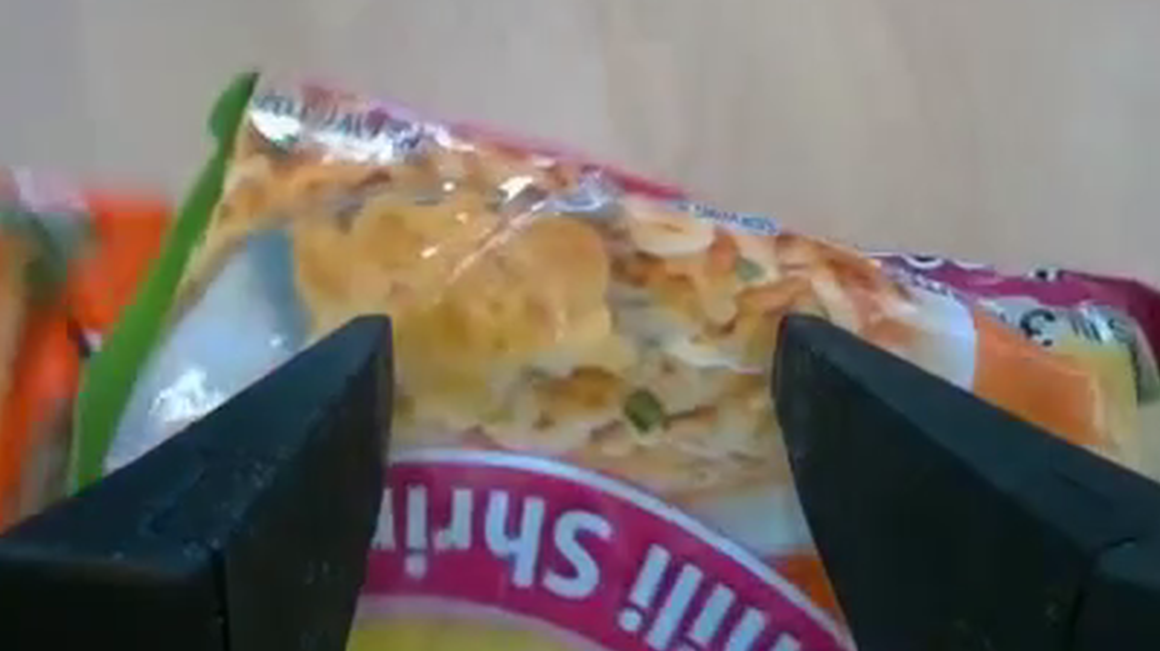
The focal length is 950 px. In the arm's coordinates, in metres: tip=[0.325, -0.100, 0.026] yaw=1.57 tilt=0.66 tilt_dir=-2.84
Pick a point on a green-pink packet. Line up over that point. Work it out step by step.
Green-pink packet: at (661, 309)
Spot straight below the gripper: (583, 353)
Error right in the image ≈ 0.009 m
Error up in the image ≈ 0.006 m
Image right, in the arm's axes = (cos(yaw), sin(yaw)) = (cos(1.57), sin(1.57)) = (0.001, 1.000)
Image up, in the arm's axes = (-sin(yaw), cos(yaw)) = (-1.000, 0.001)
Move = error right × image right + error up × image up = 0.009 × (0.001, 1.000) + 0.006 × (-1.000, 0.001) = (-0.006, 0.009) m
Goal = tip + move = (0.325, -0.100) + (-0.006, 0.009) = (0.319, -0.091) m
Length of the move = √((-0.006)² + 0.009²) = 0.011 m
Lined up already (within 0.02 m)? 0.011 < 0.02, so yes
